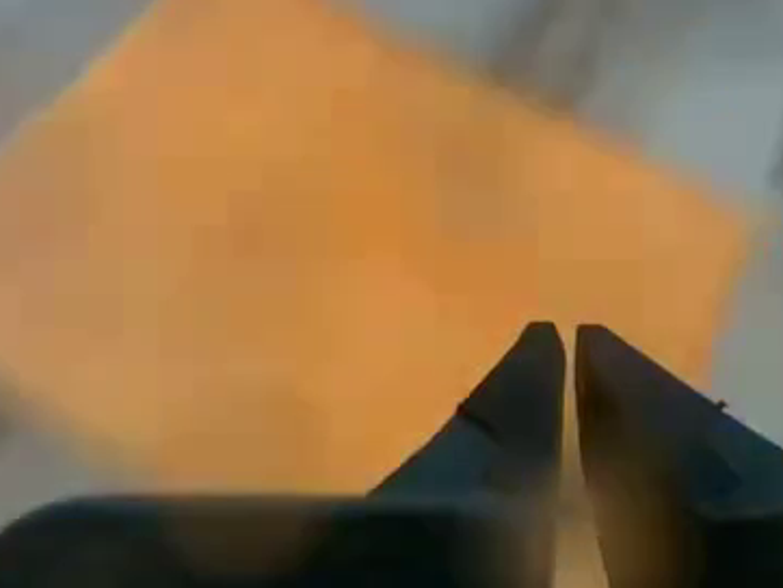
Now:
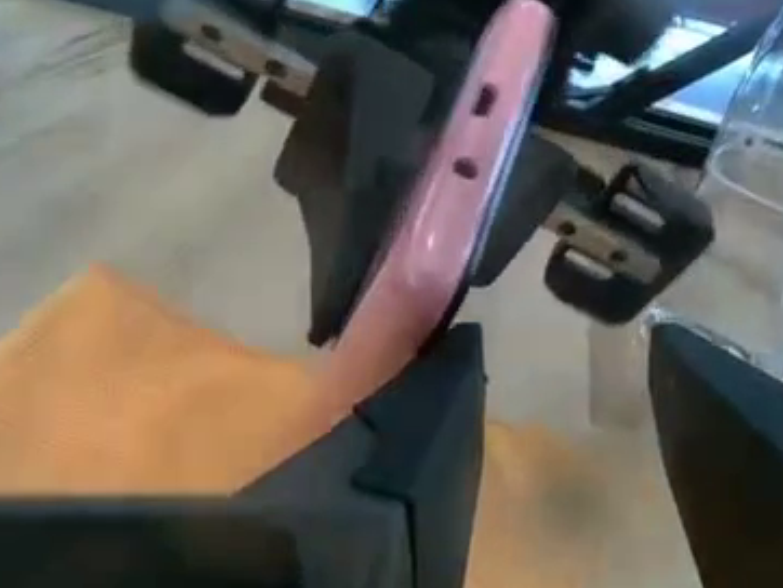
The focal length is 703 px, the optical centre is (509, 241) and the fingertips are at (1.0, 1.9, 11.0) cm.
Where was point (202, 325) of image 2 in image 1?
[350, 12]
